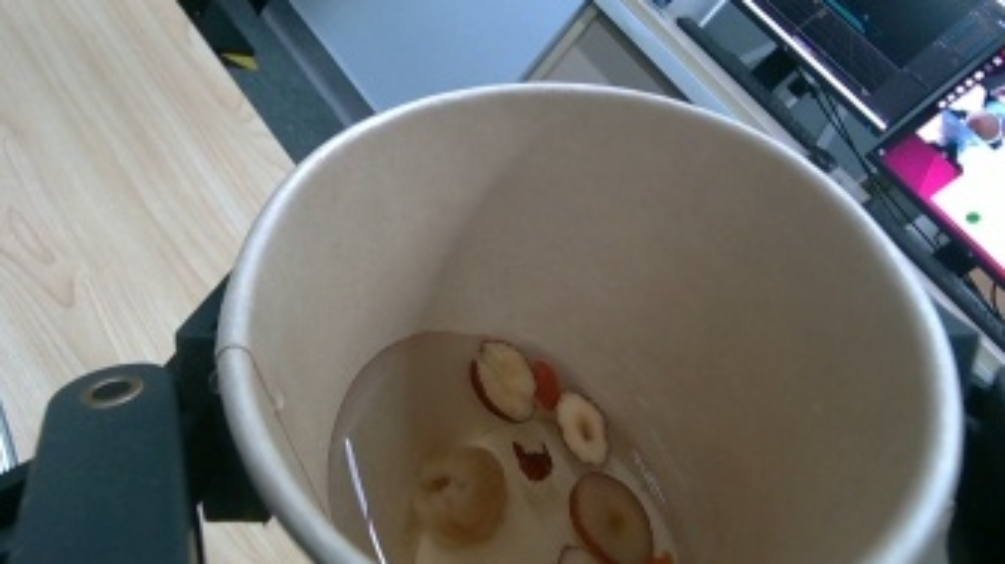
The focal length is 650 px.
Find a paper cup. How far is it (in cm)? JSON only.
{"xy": [603, 350], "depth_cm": 12.6}
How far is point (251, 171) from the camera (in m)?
0.437
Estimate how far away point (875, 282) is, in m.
0.077
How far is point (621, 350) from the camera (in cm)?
12.3
